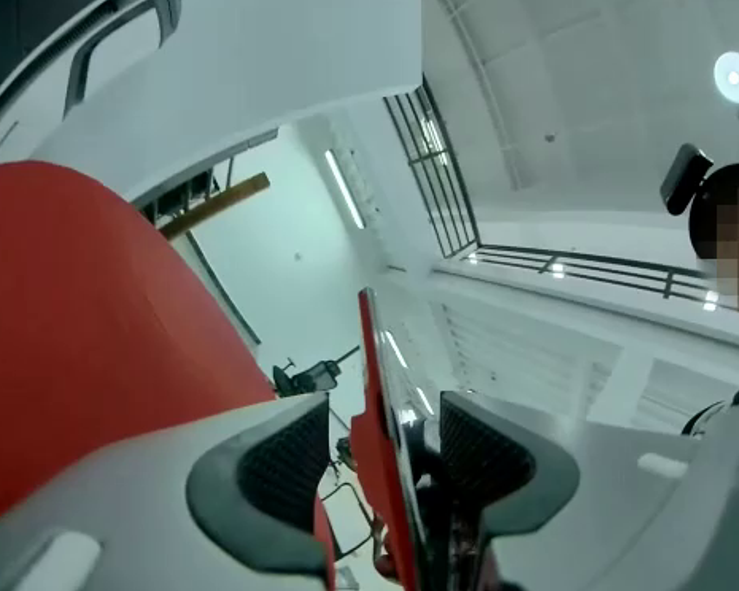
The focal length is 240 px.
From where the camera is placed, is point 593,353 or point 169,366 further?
point 593,353

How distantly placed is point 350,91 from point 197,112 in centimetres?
67.4

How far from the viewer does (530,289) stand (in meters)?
1.88

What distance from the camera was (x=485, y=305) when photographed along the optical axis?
7.197ft

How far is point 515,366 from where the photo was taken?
261.3cm

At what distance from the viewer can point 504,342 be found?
8.441 ft

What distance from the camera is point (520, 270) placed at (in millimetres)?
2027

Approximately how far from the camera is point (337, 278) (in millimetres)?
4041

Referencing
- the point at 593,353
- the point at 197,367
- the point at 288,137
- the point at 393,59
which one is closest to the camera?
the point at 197,367

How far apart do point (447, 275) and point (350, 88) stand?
2.35 meters

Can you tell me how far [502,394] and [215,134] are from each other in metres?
4.18

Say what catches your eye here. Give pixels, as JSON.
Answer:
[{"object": "red table", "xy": [35, 312]}]

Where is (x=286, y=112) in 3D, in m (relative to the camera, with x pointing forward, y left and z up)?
(0.839, 0.362, 0.771)

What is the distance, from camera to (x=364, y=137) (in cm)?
257.6

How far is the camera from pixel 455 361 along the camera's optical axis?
3.75 m

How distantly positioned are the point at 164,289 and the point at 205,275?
3.30 metres

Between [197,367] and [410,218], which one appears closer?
[197,367]

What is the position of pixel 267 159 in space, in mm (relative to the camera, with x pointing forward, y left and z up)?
(3150, 1540, 2004)
